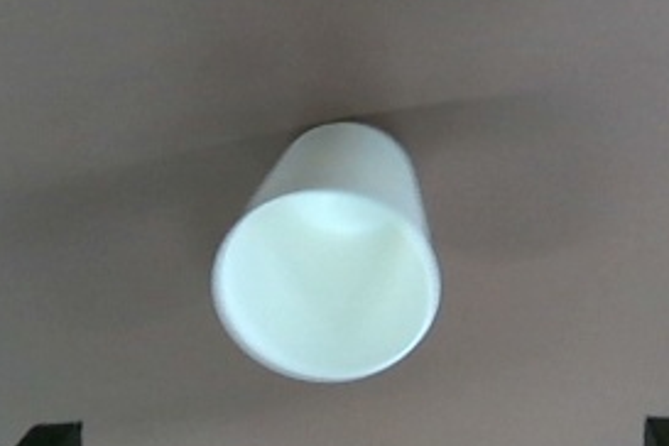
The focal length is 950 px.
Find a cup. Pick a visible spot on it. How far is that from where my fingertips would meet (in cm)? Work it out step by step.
Where the fingertips would meet: pixel (364, 435), depth ≈ 16.4 cm
Cup: pixel (341, 189), depth ≈ 31.7 cm
Forward = object depth - fingertip depth = 31.7 - 16.4 = 15.3 cm
Right of the fingertips ≈ -1.8 cm
Down from the fingertips ≈ -2.6 cm
Distance = √(forward² + right² + down²) = √(15.3² + (-1.8)² + (-2.6)²) = 15.6 cm
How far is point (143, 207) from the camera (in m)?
0.406
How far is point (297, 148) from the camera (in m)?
0.377
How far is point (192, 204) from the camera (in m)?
0.406
